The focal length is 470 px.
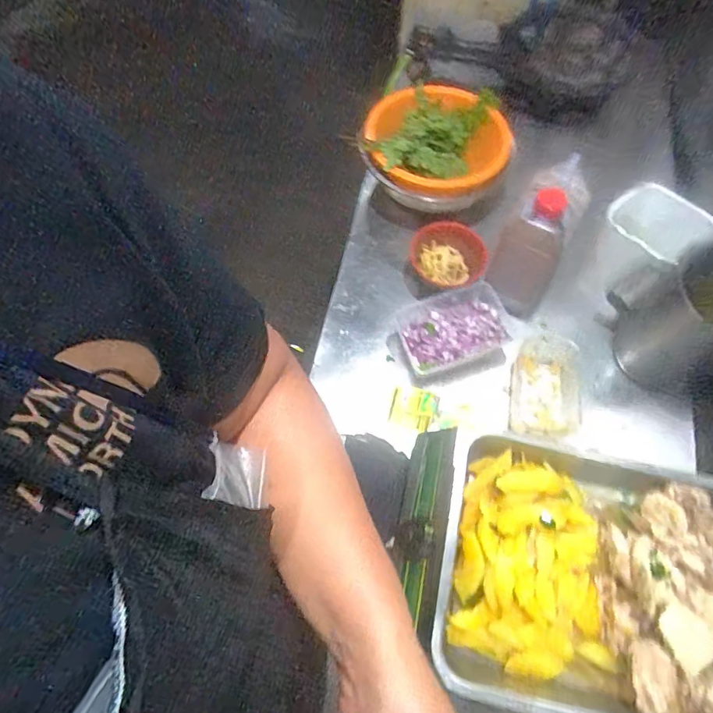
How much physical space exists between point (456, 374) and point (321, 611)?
0.54 meters

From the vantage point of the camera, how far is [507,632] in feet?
1.55

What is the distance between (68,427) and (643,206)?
81.5 centimetres

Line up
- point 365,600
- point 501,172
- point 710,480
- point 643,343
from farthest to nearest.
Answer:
point 501,172 → point 643,343 → point 710,480 → point 365,600

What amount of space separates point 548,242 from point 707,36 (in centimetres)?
55.7

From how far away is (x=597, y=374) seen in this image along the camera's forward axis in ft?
2.63

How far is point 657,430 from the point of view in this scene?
72.0 cm

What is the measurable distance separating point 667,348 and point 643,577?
402mm

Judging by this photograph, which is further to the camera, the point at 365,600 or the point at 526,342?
the point at 526,342

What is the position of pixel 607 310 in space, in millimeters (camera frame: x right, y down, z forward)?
(408, -76, 760)

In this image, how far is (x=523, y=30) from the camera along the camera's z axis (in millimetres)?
975

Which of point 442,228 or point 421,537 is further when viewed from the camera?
point 442,228

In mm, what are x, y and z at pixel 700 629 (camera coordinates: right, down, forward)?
(330, 262, 448)

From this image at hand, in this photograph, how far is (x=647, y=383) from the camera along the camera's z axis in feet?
2.47

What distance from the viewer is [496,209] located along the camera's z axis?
0.81 meters

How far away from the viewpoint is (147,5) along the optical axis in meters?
0.34

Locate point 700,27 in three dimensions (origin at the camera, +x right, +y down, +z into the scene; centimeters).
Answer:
(59.1, -56.5, 80.3)

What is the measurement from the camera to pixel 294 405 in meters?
0.37

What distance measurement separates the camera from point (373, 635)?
0.28 m

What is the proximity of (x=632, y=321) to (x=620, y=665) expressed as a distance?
0.49m

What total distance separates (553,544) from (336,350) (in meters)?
0.42

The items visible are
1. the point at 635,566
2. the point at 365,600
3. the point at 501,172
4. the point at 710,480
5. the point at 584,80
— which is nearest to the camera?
the point at 365,600

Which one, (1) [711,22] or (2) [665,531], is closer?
(2) [665,531]
